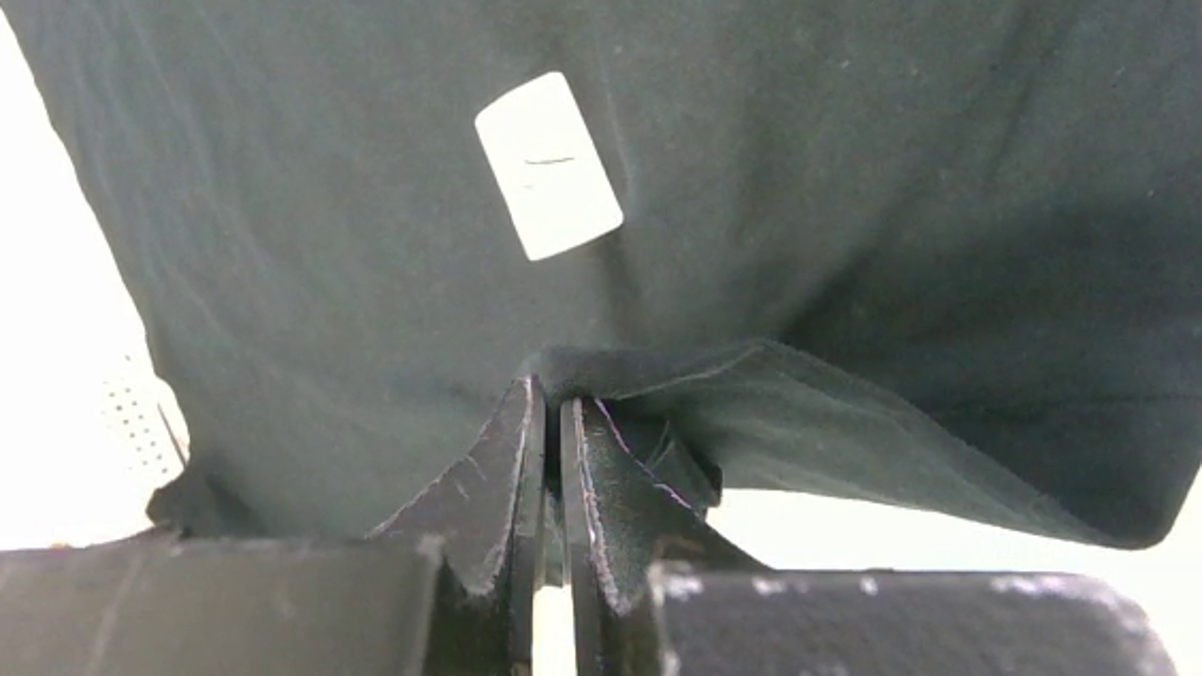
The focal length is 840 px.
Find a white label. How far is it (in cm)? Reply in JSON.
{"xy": [533, 133], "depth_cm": 26.1}
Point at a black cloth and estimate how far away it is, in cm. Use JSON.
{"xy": [874, 28], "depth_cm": 18.0}
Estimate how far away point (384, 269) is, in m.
0.35
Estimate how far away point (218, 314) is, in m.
0.49
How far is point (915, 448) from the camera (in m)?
0.18
